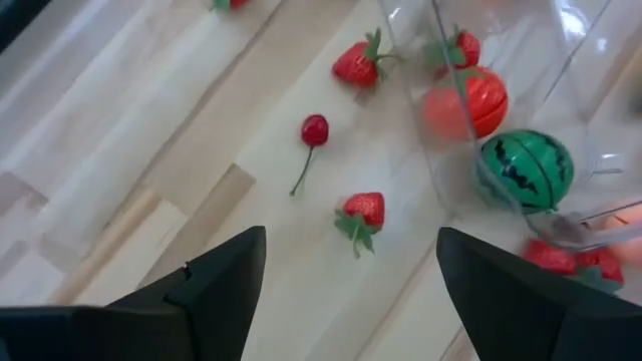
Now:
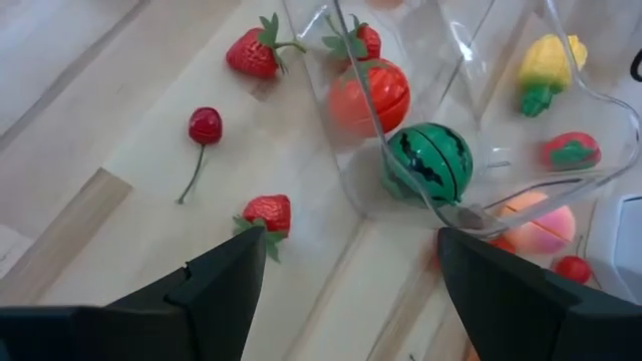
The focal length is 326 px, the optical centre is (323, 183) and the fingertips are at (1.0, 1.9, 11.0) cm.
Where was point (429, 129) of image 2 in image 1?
[527, 137]
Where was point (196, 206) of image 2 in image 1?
[304, 198]
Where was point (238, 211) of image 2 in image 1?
[339, 205]
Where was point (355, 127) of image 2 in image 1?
[449, 133]
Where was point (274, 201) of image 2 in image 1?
[371, 198]
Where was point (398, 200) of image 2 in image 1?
[489, 203]
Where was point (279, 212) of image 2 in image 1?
[375, 208]
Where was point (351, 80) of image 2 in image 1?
[448, 89]
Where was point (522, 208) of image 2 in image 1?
[634, 220]
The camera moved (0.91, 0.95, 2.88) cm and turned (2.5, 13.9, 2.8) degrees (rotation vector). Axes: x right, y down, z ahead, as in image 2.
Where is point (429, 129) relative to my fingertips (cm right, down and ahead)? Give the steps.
In image 1: (527, 137)
Lens distortion: small
Without the rotation = (527, 137) rotated by (-2.5, -13.9, -2.8) degrees = (427, 149)
Parallax in y = 149 - 129 = 20 px
Pixels from centre = 149 - 183 = -34 px
Depth = (focal length * move down - pixels from centre * move ahead) / parallax = (326 * 0.95 - (-34) * 2.88) / 20 = (309.7 - (-97.92)) / 20 = 407.62 / 20 = 20.4 cm
Right of the camera = (x - centre x) * depth / focal length = (429 - 323) * 20.4 / 326 = 6.6 cm
Down from the camera = (y - centre y) * depth / focal length = (129 - 183) * 20.4 / 326 = -3.4 cm
Offset = (right, down, depth) - fingertips = (6.6, -3.4, 20.4) - (1.0, 1.9, 11.0) = (5.6, -5.3, 9.4) cm
Between the fingers? no
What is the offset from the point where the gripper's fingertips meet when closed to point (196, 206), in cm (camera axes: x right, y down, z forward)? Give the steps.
In image 1: (304, 198)
Lens distortion: small
Without the rotation = (304, 198) rotated by (-2.5, -13.9, -2.8) degrees = (223, 216)
Parallax in x = 223 - 196 = 27 px
Pixels from centre = 223 - 323 = -100 px
Depth = (focal length * move right - pixels from centre * move ahead) / parallax = (326 * 0.91 - (-100) * 2.88) / 27 = (296.66 - (-288)) / 27 = 584.66 / 27 = 21.7 cm
Right of the camera = (x - centre x) * depth / focal length = (196 - 323) * 21.7 / 326 = -8.5 cm
Down from the camera = (y - centre y) * depth / focal length = (206 - 183) * 21.7 / 326 = 1.5 cm
Offset = (right, down, depth) - fingertips = (-8.5, 1.5, 21.7) - (1.0, 1.9, 11.0) = (-9.5, -0.4, 10.7) cm
Between the fingers? no
